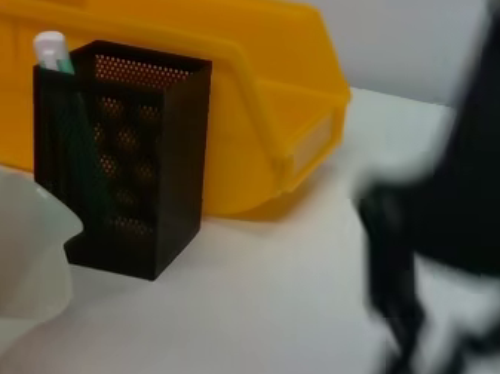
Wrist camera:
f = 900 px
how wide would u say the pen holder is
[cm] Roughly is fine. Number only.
9
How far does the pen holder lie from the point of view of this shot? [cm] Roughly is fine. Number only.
47
